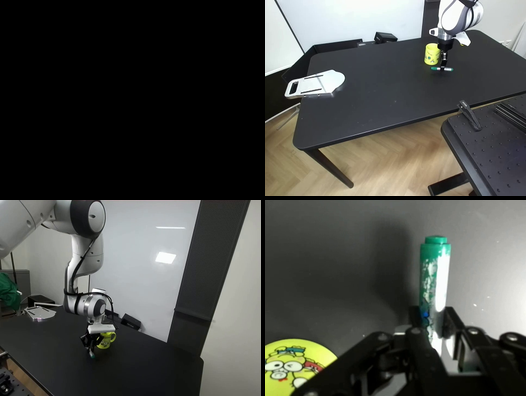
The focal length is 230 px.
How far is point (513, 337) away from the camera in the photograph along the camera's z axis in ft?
0.397

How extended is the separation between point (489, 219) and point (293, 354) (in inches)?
6.77

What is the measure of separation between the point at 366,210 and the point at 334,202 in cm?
2.2

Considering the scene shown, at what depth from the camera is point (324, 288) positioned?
172mm

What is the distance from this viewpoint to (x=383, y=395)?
0.205m

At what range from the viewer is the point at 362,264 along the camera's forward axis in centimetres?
17.1

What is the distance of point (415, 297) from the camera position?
0.605 ft

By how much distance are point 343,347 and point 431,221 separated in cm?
11.9

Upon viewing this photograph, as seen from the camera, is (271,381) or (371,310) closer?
(271,381)

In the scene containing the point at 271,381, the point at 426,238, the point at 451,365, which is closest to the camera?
the point at 271,381

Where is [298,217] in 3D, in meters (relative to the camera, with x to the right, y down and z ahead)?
(-0.066, -0.055, 0.157)

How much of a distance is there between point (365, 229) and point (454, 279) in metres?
0.079

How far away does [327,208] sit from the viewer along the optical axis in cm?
15.8

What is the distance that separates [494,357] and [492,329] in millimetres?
112

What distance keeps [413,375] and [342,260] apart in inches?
4.11

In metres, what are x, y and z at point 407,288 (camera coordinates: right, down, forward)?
(0.009, -0.007, 0.182)

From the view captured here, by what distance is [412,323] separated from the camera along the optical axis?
0.146 meters

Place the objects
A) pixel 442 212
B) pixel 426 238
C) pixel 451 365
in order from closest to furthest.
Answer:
pixel 426 238
pixel 442 212
pixel 451 365

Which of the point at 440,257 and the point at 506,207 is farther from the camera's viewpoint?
the point at 506,207

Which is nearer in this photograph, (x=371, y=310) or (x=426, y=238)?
(x=426, y=238)

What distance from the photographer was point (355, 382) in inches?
3.72

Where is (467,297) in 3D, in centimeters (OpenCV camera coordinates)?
(5.9, -0.1, 19.1)

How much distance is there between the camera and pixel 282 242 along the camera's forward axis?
0.523 feet
